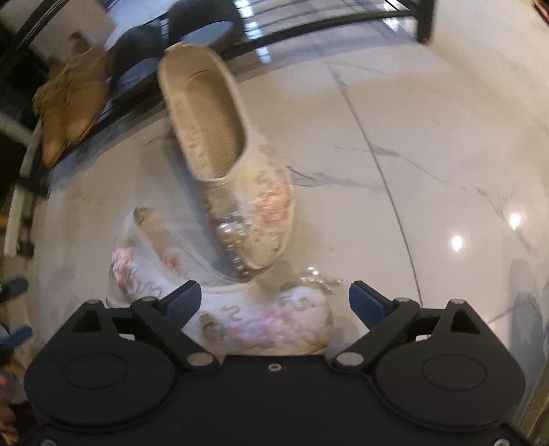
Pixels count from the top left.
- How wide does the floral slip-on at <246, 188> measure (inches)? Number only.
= 2.7
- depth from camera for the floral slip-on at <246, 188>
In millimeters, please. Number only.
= 196
